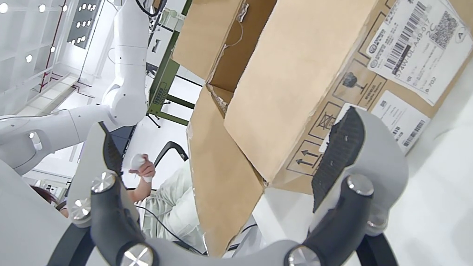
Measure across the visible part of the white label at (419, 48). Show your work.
True span: about 7.9 cm
Edges: (398, 84), (448, 0)
Span in the image = sqrt((448 - 398)^2 + (84 - 0)^2) = 98 px
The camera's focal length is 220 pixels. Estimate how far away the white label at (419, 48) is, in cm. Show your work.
Distance from the camera = focal length * true span / span in the image = 220 * 7.9 / 98 = 17.7 cm
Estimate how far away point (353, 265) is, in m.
0.261
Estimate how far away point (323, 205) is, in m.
0.076
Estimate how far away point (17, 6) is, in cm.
459.5
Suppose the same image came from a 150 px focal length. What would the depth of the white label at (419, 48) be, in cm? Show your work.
Distance from the camera = focal length * true span / span in the image = 150 * 7.9 / 98 = 12.1 cm
